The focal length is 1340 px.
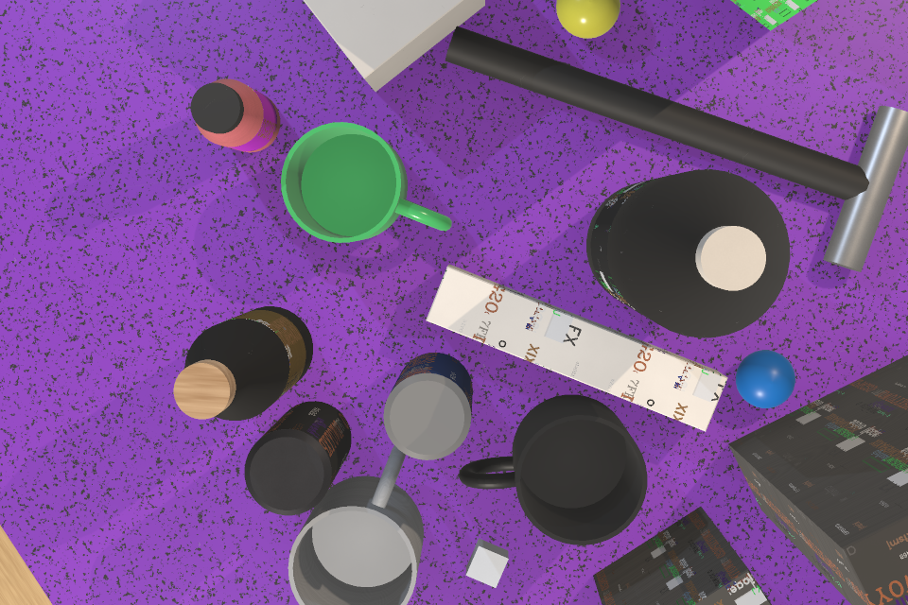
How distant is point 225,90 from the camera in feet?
2.651

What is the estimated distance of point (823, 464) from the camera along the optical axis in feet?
2.564

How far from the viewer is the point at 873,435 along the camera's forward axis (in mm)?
789

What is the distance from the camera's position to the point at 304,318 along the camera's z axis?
93.8 cm

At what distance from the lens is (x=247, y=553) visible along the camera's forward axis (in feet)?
3.113

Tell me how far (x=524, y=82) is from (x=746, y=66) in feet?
0.509

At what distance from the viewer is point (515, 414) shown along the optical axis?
0.939 meters

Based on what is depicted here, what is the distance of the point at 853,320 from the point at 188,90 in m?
0.488

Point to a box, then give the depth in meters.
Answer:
(577, 347), 0.890 meters

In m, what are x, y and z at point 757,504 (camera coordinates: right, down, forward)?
(0.212, 0.142, 0.939)

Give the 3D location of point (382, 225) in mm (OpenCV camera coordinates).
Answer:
(-46, -49, 855)

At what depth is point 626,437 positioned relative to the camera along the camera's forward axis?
83.9 centimetres

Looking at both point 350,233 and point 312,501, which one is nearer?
point 312,501

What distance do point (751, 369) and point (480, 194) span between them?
220mm

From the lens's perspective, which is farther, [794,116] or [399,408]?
[794,116]

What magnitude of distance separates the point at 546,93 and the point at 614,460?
25.9 centimetres

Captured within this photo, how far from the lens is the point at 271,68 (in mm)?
927

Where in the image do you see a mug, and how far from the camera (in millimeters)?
(569, 471), 936 millimeters
